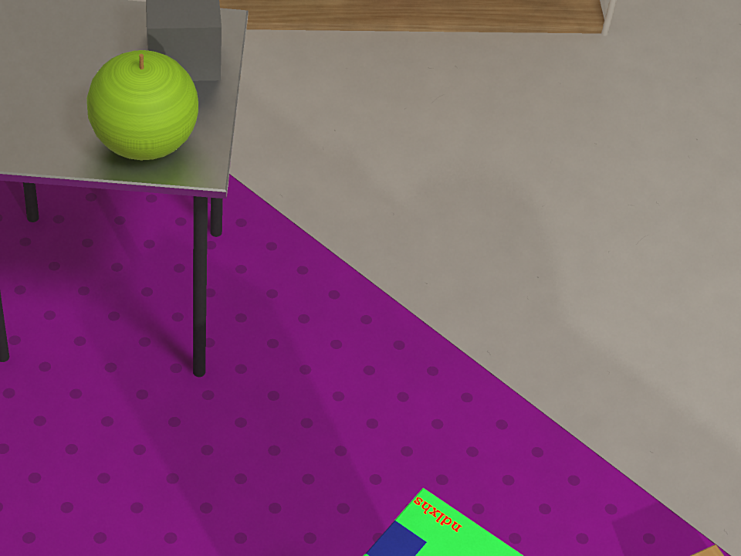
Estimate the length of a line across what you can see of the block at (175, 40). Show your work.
Actual size ~ 4.5 cm
Opposite edges: (147, 40), (221, 40)
Apparent size = 221 - 147 = 74 px
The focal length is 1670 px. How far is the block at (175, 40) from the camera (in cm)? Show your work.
Distance = focal length * actual size / apparent size = 1670 * 4.5 / 74 = 101.6 cm
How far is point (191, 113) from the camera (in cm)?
98.5
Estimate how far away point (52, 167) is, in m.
0.999
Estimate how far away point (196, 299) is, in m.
1.100
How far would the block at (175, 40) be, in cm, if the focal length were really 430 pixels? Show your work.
Distance = focal length * actual size / apparent size = 430 * 4.5 / 74 = 26.1 cm
